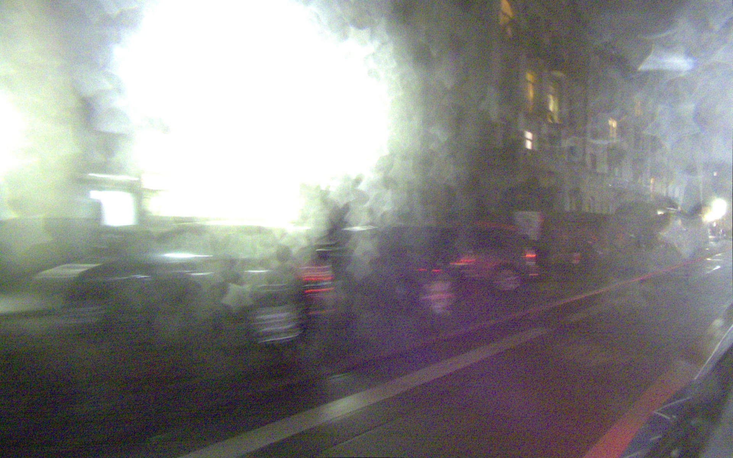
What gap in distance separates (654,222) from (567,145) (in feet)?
26.0

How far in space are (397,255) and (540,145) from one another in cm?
2217

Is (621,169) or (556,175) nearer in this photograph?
(556,175)

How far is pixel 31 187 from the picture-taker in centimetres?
951

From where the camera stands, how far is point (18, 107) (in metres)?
8.94

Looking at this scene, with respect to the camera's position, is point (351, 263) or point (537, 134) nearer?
point (351, 263)

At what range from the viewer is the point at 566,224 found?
14.6m

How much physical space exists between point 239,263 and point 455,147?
55.2 feet

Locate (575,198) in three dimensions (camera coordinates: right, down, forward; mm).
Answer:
(16861, -2002, 29848)

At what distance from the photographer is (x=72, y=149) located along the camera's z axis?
452 inches

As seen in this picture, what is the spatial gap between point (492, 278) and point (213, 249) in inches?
247

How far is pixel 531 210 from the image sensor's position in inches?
547

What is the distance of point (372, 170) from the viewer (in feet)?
66.7

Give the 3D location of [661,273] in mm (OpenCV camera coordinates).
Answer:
(9747, 1534, 12319)

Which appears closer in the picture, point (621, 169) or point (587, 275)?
point (587, 275)

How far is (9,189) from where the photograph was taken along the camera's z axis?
8.71 metres

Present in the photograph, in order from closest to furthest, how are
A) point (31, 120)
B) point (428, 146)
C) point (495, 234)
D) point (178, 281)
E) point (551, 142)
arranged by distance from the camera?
point (178, 281) < point (495, 234) < point (31, 120) < point (428, 146) < point (551, 142)

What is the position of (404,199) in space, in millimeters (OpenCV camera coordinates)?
(2137, -1214, 18789)

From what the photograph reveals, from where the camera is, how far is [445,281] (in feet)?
21.5

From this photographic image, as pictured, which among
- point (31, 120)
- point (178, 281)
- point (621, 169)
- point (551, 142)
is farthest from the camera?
point (621, 169)

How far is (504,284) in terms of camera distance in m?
8.54

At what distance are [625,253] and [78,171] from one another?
22281mm

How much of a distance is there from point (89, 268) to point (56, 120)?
8.34 meters
